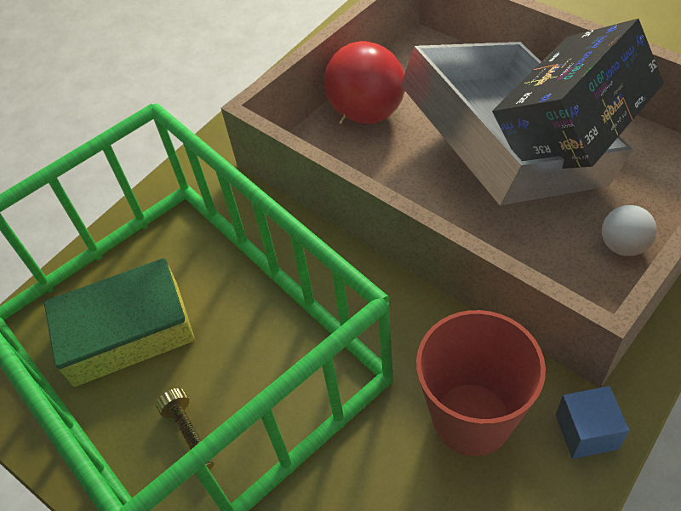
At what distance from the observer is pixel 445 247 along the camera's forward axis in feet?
1.831

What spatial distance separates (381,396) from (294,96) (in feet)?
1.059

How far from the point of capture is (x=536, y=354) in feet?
1.545

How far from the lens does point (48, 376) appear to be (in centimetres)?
59.1

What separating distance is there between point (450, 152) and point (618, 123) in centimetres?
16.8

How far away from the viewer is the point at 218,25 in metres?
1.965

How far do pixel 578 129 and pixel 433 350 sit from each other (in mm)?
211

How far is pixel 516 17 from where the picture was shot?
0.731 m

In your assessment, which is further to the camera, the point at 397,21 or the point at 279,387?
the point at 397,21

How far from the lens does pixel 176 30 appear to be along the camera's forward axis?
1.968 m

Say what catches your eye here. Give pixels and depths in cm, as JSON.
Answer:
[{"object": "block", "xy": [592, 422], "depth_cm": 49.2}, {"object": "cup", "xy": [478, 378], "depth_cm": 54.2}]

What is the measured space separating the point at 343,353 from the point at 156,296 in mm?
160

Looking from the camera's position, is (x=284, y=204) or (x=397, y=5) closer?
(x=284, y=204)

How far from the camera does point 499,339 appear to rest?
503 mm

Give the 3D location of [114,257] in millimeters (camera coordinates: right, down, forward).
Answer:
(-209, 2, 661)

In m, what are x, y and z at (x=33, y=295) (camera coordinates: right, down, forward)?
(-0.271, 0.036, 0.629)

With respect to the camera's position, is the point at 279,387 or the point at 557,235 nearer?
the point at 279,387

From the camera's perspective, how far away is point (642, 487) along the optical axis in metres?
1.126
